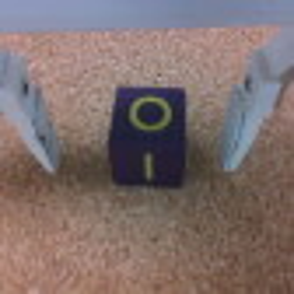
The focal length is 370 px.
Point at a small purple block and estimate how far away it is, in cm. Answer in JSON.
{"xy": [148, 141], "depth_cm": 16.0}
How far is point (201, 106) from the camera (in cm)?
22.1
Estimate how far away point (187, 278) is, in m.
0.16
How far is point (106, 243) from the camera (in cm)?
16.8
